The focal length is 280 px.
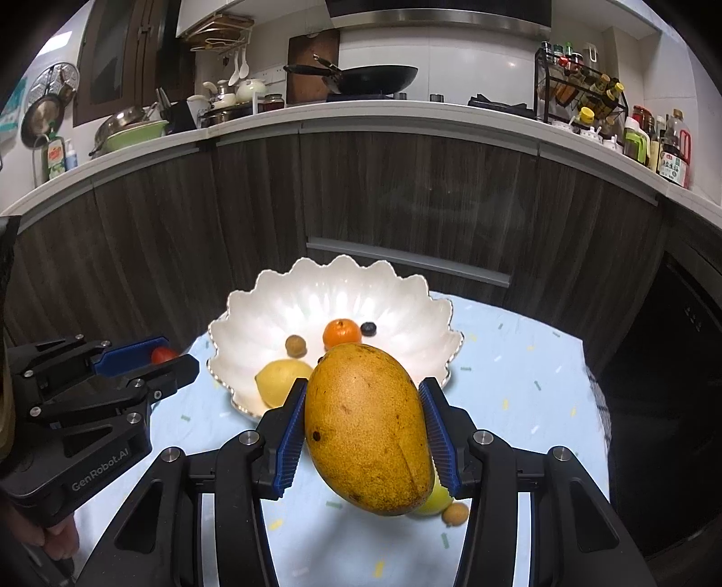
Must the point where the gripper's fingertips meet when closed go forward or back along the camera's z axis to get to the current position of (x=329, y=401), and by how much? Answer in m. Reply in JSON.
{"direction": "back", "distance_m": 0.033}

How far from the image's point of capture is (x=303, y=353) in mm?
341

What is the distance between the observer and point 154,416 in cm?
24.5

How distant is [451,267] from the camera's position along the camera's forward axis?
26.81 inches

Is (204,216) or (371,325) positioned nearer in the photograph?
(371,325)

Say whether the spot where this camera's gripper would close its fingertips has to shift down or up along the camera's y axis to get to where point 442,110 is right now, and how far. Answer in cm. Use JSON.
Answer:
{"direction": "up", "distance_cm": 45.6}

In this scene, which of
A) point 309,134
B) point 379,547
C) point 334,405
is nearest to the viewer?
point 334,405

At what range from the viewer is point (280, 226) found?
0.807 m

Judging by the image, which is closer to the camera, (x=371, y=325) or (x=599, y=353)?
(x=371, y=325)

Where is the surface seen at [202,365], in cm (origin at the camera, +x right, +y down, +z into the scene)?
(-21.5, 7.0, 31.7)

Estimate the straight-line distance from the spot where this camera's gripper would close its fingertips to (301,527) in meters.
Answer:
0.165

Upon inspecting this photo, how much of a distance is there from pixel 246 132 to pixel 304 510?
2.932 ft

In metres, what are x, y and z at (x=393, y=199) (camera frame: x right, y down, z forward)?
(0.069, -0.274, 0.639)

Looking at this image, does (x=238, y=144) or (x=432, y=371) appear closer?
(x=432, y=371)

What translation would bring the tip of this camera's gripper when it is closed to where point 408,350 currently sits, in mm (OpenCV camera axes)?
(54, 12, 219)

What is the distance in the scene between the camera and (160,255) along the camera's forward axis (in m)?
0.683

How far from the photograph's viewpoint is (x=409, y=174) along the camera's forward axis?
0.587m

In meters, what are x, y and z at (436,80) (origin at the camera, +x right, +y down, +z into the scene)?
(0.286, -0.932, 0.803)

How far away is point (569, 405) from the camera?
264 mm

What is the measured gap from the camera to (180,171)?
2.120ft

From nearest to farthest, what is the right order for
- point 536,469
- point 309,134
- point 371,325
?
1. point 536,469
2. point 371,325
3. point 309,134

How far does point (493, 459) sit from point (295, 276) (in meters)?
0.374

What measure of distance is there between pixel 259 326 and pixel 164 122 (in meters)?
1.050

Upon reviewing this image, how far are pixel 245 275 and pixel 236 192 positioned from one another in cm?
33.2

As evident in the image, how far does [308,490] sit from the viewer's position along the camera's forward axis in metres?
0.210

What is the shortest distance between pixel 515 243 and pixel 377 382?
0.624 metres

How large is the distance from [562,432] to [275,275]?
0.429 meters
